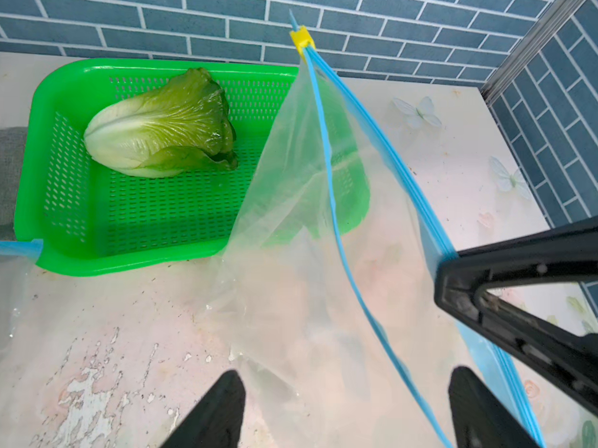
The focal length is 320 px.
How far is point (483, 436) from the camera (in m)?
0.070
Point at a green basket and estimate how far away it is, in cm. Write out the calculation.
Location: (109, 220)
Opposite edges: (150, 264), (160, 61)
Span in pixels = sqrt((160 - 150)^2 + (264 - 61)^2) = 203 px
True span ≈ 25.3 cm
Depth = focal length * true span / span in pixels = 320 * 25.3 / 203 = 39.9 cm
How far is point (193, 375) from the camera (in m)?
0.371
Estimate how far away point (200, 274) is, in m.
0.419
